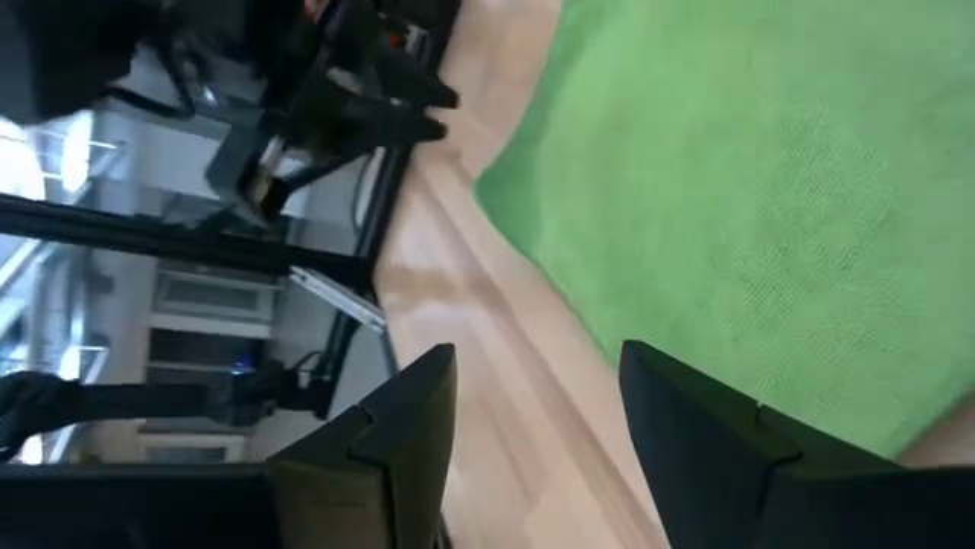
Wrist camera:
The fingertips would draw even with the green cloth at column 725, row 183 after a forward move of 12.5 cm.
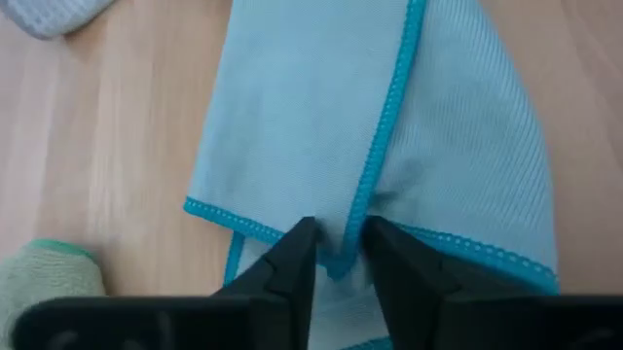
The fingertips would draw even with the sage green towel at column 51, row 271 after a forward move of 2.4 cm.
